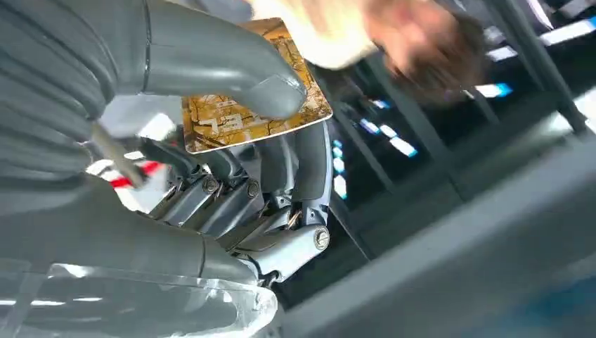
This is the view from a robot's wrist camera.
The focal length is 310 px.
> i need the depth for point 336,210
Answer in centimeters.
342.8 cm
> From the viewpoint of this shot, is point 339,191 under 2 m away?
No
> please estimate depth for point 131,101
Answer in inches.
96.2 in
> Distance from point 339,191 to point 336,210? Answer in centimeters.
21.6 cm
